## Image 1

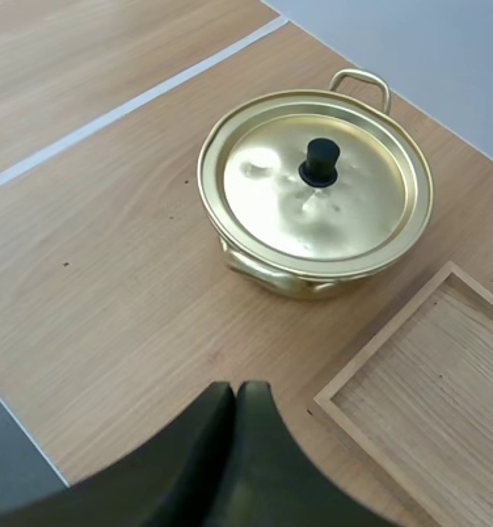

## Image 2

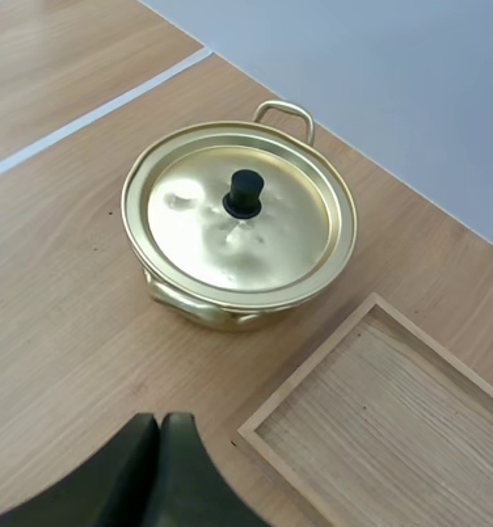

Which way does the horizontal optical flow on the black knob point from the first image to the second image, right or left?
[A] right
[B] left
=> B
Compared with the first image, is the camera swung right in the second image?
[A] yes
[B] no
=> A
